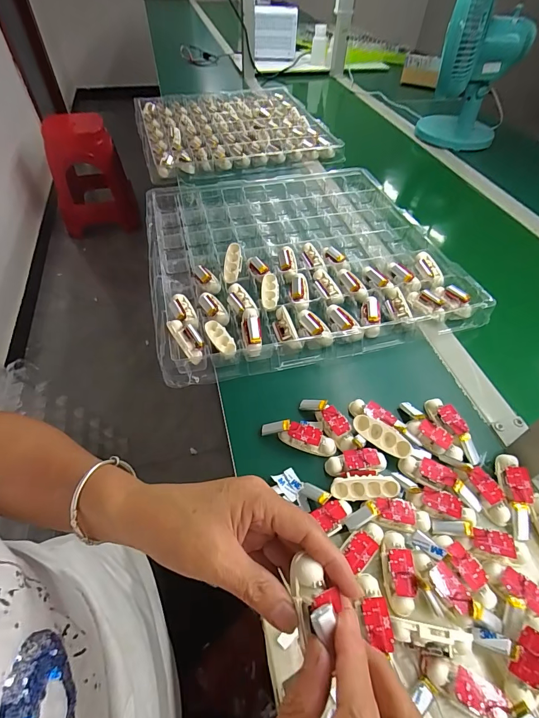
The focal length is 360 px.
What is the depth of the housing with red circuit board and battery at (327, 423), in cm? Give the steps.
Opposite edges: (307, 399), (355, 447)
Actual size ≈ 7.8 cm
Apparent size = √((355 − 307)² + (447 − 399)²) = 68 px
Distance from the camera = focal length × actual size ÷ apparent size = 360 × 7.8 ÷ 68 = 41.3 cm
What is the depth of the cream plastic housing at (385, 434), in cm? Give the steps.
Opposite edges: (353, 419), (411, 452)
Actual size ≈ 7.2 cm
Apparent size = √((411 − 353)² + (452 − 419)²) = 67 px
Distance from the camera = focal length × actual size ÷ apparent size = 360 × 7.2 ÷ 67 = 38.7 cm
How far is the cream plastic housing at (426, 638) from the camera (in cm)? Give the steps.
Opposite edges: (392, 630), (472, 646)
Actual size ≈ 6.4 cm
Apparent size = √((472 − 392)² + (646 − 630)²) = 82 px
Distance from the camera = focal length × actual size ÷ apparent size = 360 × 6.4 ÷ 82 = 28.1 cm
